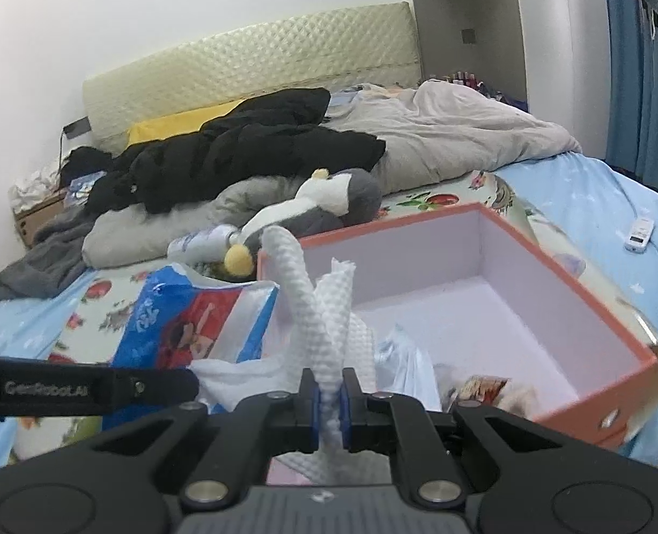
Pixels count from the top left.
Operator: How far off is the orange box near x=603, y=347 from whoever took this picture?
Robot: 29.4 cm
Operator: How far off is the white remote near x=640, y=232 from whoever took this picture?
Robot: 55.6 cm
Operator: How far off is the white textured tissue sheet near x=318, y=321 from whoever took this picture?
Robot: 13.3 cm
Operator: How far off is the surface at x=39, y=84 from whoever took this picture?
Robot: 163.7 cm
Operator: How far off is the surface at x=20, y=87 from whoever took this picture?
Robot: 156.0 cm
